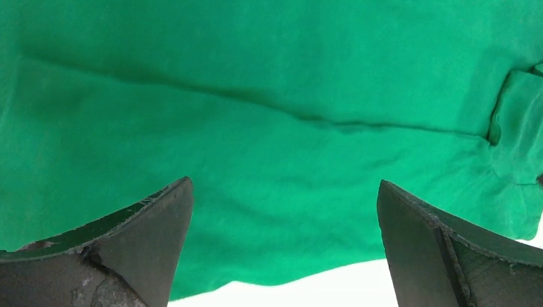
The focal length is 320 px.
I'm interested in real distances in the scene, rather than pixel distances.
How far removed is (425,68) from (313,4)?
0.377ft

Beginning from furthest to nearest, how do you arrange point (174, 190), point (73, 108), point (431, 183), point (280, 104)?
1. point (431, 183)
2. point (280, 104)
3. point (73, 108)
4. point (174, 190)

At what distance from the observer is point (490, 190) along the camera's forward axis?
35.6cm

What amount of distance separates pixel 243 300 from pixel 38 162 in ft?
0.55

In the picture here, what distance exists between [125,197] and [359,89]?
160 millimetres

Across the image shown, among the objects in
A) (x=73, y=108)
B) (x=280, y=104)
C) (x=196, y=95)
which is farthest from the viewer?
(x=280, y=104)

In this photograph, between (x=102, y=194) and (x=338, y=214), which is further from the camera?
(x=338, y=214)

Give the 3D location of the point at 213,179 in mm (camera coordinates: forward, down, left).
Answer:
(192, 15, 34)

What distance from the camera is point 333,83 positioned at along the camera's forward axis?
0.681 feet

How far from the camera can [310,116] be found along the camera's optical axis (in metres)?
0.21

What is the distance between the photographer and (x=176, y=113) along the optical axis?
16.8 cm

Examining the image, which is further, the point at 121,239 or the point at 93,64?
the point at 93,64

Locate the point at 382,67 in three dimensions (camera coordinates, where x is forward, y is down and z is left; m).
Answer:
(0.223, -0.061, -0.079)

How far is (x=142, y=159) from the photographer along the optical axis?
0.17 metres

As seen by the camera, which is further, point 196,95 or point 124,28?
point 196,95

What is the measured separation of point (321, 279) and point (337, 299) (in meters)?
0.04

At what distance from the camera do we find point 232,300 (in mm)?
239

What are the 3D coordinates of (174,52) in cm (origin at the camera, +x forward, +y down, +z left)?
(15.9, -5.0, 4.8)

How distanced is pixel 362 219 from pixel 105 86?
211 millimetres

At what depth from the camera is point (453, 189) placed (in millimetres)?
317

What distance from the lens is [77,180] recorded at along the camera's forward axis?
15.7 centimetres

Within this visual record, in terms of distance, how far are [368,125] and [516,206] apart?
0.987 ft

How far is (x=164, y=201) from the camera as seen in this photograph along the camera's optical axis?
0.379 ft
